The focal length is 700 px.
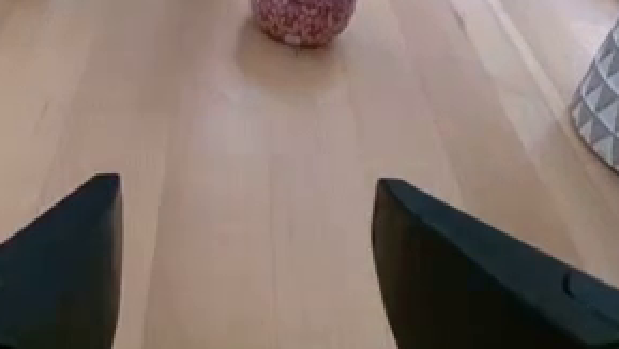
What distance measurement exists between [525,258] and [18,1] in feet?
1.15

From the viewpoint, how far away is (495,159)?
0.38 meters

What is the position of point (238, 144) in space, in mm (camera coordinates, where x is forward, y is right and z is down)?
(328, -34, -14)

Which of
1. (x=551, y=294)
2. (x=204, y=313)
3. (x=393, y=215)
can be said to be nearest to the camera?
(x=551, y=294)

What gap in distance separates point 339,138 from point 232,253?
4.08 inches

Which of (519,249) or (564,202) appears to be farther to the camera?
(564,202)

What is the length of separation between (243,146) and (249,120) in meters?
0.02

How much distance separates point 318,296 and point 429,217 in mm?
186

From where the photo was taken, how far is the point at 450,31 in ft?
1.60

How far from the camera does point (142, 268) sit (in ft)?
0.84

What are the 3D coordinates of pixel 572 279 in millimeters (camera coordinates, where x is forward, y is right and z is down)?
(80, 27, 11)

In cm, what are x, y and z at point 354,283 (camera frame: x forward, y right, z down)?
(28.7, 1.6, 4.2)

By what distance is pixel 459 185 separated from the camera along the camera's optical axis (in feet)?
1.17

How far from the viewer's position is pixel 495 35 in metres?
0.50

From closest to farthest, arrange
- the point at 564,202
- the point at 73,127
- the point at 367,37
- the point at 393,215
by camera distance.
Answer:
the point at 393,215 < the point at 73,127 < the point at 564,202 < the point at 367,37

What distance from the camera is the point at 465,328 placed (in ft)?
0.28

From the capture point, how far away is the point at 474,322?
8.3 cm

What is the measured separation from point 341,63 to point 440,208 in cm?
32.2

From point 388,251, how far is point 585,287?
0.03 meters

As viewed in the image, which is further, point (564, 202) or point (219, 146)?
point (564, 202)

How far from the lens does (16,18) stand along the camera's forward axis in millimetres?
351

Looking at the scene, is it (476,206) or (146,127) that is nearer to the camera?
(146,127)

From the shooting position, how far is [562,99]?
0.45 meters
